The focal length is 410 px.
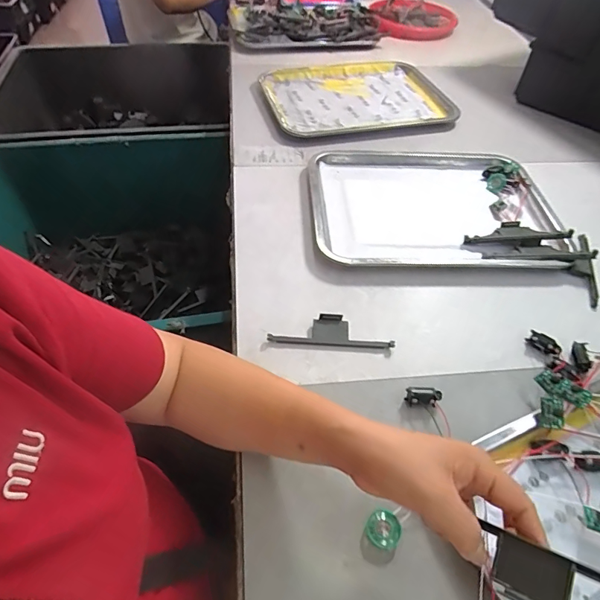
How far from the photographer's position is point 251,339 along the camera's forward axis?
1.502 feet

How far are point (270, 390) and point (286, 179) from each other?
414 mm

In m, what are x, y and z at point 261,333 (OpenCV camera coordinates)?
(-0.043, 0.038, 0.460)

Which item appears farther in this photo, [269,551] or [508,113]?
[508,113]

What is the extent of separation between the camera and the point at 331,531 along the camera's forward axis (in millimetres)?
344

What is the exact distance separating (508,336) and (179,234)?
0.673 m

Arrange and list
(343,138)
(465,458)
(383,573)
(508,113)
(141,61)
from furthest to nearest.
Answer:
(141,61) → (508,113) → (343,138) → (383,573) → (465,458)

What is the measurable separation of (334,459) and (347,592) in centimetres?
11.2

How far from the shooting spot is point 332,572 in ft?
1.070

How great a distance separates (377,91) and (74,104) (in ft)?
2.999

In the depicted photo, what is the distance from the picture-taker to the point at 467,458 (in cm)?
26.4

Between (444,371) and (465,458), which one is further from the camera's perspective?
(444,371)

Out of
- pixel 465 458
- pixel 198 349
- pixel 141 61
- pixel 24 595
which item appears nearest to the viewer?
pixel 24 595

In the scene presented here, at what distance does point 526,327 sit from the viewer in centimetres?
49.0

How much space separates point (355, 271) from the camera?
1.731 ft

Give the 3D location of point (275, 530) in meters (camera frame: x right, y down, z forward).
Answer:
(-0.021, 0.191, 0.344)

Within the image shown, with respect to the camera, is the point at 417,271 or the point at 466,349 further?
the point at 417,271

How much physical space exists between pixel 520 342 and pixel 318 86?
656 millimetres

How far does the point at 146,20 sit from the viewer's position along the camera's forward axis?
1160mm

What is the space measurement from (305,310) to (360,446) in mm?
224

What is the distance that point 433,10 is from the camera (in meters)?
1.117

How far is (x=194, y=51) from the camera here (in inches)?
47.51

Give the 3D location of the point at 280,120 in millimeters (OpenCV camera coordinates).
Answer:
(-36, -327, 756)
